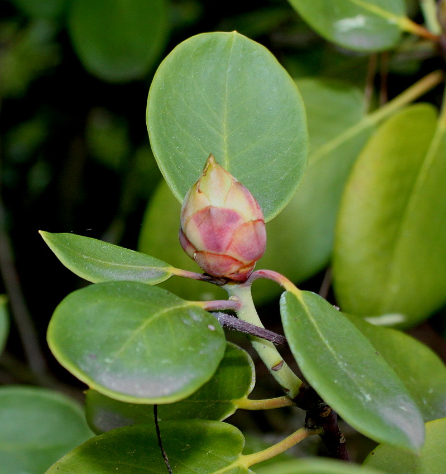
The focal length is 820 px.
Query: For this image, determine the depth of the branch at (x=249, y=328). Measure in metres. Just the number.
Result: 0.205
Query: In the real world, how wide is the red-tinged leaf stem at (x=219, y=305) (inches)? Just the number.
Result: 0.1
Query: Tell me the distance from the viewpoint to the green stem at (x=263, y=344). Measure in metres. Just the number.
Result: 0.219
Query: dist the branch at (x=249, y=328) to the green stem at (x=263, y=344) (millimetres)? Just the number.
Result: 15
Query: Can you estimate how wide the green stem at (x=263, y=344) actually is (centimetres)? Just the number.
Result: 0.4
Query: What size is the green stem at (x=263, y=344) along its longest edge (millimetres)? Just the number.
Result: 34
